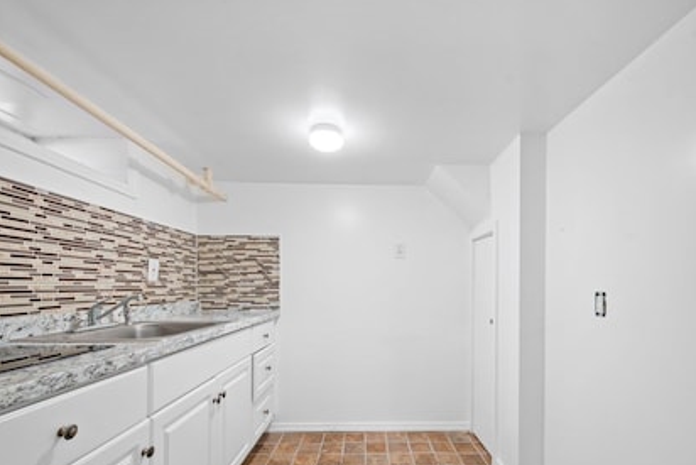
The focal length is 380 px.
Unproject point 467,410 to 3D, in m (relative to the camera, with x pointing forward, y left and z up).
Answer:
(2.93, -1.02, -1.52)

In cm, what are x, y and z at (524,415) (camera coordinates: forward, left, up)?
(191, -100, -103)

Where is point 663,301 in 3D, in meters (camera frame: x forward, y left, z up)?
(1.15, -1.05, -0.24)

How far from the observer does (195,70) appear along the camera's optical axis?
1.65 meters

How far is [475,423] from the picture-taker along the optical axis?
280cm

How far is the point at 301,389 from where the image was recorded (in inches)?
121

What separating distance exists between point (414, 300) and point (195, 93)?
216 centimetres

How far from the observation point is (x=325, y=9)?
1.28 metres

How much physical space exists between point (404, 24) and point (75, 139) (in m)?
1.89

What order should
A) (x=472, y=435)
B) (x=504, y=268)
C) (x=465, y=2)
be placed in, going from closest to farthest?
(x=465, y=2), (x=504, y=268), (x=472, y=435)

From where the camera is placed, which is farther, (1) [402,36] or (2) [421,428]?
(2) [421,428]

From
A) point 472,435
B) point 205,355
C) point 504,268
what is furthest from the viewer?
point 472,435

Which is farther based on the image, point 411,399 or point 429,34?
point 411,399

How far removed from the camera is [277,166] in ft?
9.53

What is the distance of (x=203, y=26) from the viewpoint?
4.55 ft

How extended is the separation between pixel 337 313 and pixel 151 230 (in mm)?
1502

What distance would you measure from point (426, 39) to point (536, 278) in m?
1.35

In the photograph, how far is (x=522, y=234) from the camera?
204cm

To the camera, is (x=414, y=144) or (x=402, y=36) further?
(x=414, y=144)

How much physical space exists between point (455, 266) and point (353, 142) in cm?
142

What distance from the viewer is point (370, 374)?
3065mm

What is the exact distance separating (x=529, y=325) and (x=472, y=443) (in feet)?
4.33

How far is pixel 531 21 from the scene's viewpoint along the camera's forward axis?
1.27 metres
